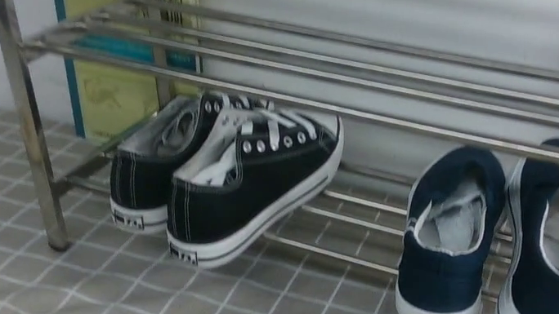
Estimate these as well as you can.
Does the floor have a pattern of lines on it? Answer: Yes, light lines divide the floor into a grid.
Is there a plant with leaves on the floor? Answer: No, there isn't.
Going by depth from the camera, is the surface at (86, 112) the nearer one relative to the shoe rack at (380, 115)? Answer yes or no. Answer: no
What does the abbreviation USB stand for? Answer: Universal Serial Bus
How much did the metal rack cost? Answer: I can't tell its price from the photo.
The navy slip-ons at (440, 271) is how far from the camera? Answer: 21.6 inches
